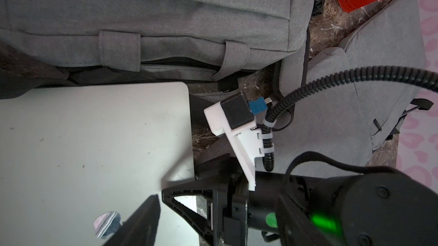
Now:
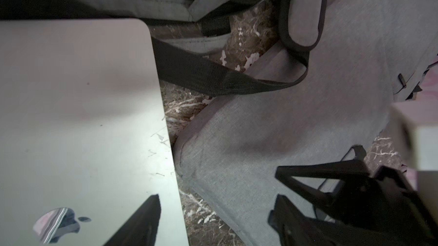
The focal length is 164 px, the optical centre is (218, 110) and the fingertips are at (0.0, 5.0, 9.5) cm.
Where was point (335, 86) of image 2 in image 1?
[318, 128]
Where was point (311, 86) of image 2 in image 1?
[297, 128]
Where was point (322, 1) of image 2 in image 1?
[303, 68]
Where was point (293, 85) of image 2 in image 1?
[283, 128]
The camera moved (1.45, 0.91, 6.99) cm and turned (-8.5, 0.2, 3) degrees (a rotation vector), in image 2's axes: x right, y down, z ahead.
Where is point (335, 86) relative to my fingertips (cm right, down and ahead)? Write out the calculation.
Same point in image 1: (318, 128)
Lens distortion: small
With the camera's turn undone = (318, 128) rotated by (8.5, -0.2, -3) degrees = (317, 98)
Shift in x = 317 − 335 = -18 px
Pixels from centre = 317 − 218 = 99 px
Depth = (focal length × move right − pixels from centre × move ahead) ÷ shift = (164 × 1.45 − 99 × 6.99) ÷ (-18) = (237.8 − 692.01) ÷ (-18) = -454.21 ÷ (-18) = 25.2 cm
Right of the camera ≈ 18.1 cm
Down from the camera ≈ -3.3 cm
Offset = (right, down, depth) − fingertips = (18.1, -3.3, 25.2) − (0.0, 5.0, 9.5) = (18.1, -8.3, 15.7) cm
Between the fingers? no
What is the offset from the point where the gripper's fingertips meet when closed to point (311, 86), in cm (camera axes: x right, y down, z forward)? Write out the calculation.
Same point in image 1: (297, 128)
Lens distortion: small, but non-square pixels can throw off triangulation
Depth by eye ≈ 22.4 cm
Right of the camera ≈ 12.7 cm
Down from the camera ≈ -3.0 cm
Offset = (right, down, depth) − fingertips = (12.7, -3.0, 22.4) − (0.0, 5.0, 9.5) = (12.7, -8.0, 12.9) cm
Between the fingers? no
